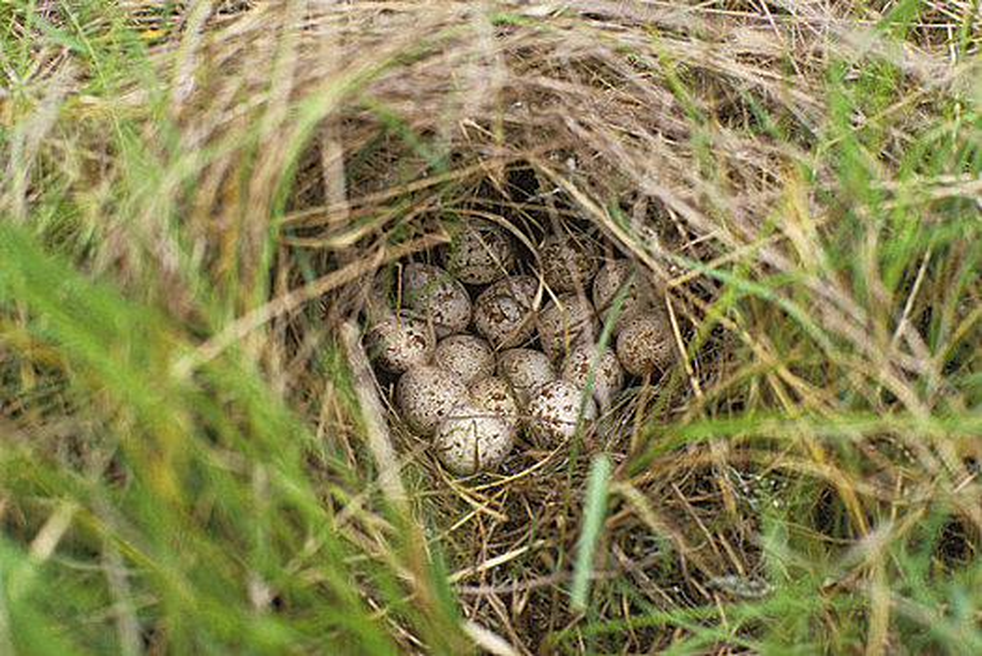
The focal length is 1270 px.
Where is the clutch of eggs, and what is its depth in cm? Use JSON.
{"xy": [516, 343], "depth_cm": 47.7}
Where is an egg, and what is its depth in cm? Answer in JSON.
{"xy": [473, 439], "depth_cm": 42.8}
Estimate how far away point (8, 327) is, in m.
0.331
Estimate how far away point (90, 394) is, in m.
0.328
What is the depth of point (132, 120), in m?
0.364
